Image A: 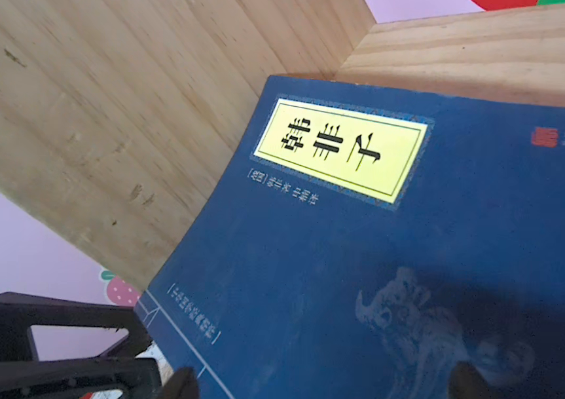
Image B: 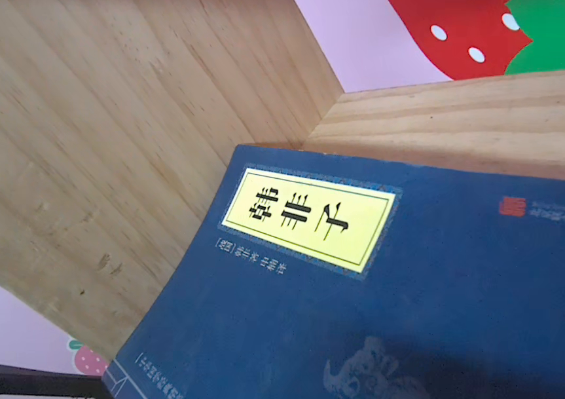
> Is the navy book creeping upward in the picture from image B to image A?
yes
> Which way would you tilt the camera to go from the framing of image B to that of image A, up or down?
down
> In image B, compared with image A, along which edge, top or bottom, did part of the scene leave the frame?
bottom
